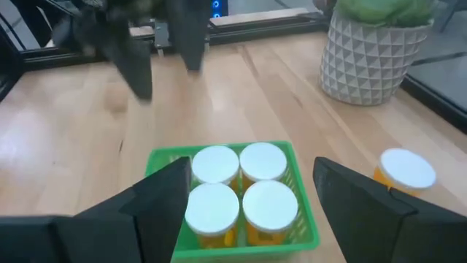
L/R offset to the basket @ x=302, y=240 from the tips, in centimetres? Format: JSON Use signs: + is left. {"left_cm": -4.7}
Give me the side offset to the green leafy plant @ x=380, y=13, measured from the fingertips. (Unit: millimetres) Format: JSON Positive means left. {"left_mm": -177}
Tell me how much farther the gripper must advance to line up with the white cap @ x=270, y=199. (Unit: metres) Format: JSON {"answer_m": 0.066}
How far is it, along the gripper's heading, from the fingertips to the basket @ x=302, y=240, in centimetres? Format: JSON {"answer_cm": 5.4}
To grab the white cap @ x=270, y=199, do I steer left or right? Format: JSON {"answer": "right"}
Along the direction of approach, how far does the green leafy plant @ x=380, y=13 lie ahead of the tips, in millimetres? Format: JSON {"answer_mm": 234}
